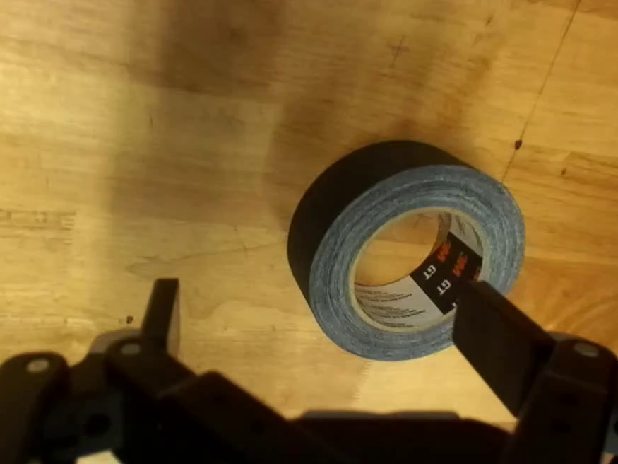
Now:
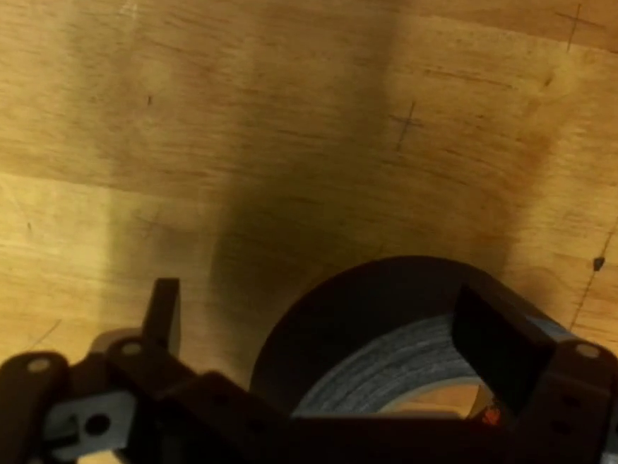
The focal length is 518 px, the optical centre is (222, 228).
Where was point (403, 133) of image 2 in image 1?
[396, 56]
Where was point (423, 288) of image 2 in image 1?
[406, 156]
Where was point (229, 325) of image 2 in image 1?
[277, 189]
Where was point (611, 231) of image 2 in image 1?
[527, 122]
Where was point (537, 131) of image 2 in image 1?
[481, 54]
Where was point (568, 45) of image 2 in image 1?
out of view
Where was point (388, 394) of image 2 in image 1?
[385, 217]
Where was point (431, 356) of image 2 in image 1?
[411, 193]
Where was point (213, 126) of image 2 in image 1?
[274, 51]
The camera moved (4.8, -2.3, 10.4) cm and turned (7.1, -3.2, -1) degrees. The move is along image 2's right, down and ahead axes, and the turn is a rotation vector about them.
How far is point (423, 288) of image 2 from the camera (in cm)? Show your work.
In image 1: (406, 156)
Lens distortion: small
Without the rotation = (406, 156) rotated by (-7.1, 3.2, 1) degrees = (438, 223)
Shift in y = 223 - 288 = -65 px
Pixels from centre = 223 - 228 = -5 px
Depth = (focal length * move down - pixels from centre * move ahead) / shift = (518 * (-2.3) - (-5) * 10.4) / (-65) = (-1191.4 - (-52)) / (-65) = -1139.4 / (-65) = 17.5 cm
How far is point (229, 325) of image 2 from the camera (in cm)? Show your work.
In image 1: (277, 189)
Lens distortion: small
Without the rotation = (277, 189) rotated by (-7.1, 3.2, 1) degrees = (307, 254)
Shift in x = 307 - 229 = 78 px
Pixels from centre = 307 - 222 = 85 px
Depth = (focal length * move right - pixels from centre * move ahead) / shift = (518 * 4.8 - 85 * 10.4) / 78 = (2486.4 - 884) / 78 = 1602.4 / 78 = 20.5 cm
